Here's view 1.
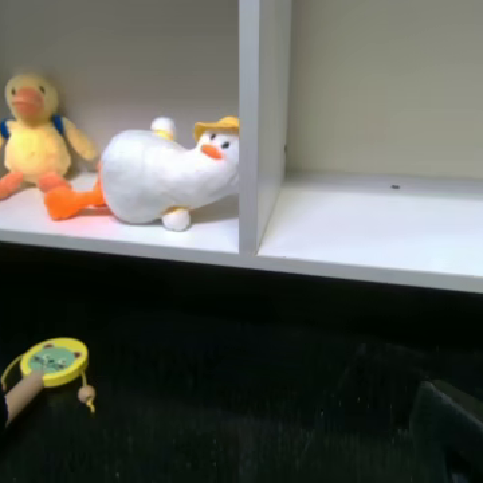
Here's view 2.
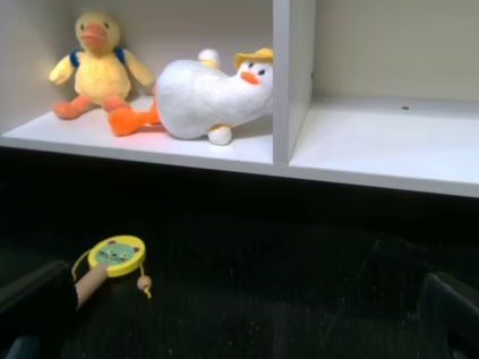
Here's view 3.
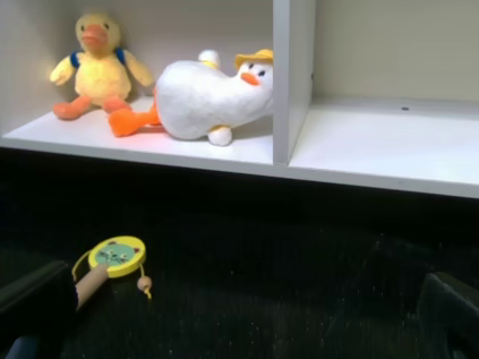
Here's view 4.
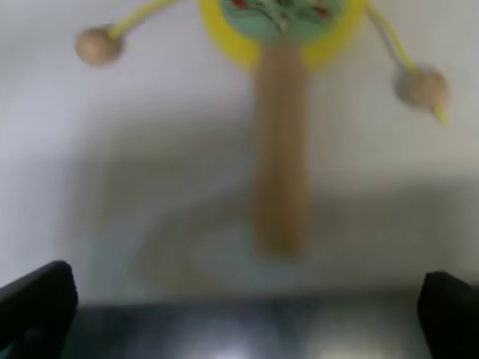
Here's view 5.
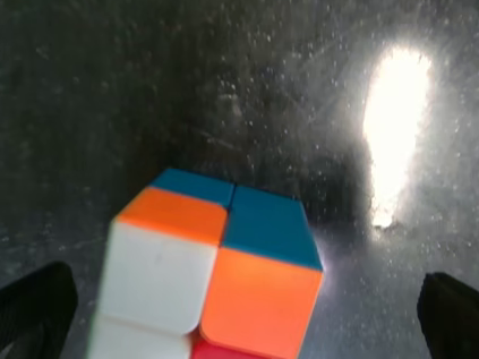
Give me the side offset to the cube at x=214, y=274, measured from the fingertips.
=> 0.008 m to the left
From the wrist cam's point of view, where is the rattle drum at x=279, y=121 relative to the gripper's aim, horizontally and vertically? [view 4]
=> 0.008 m to the right / 0.029 m up
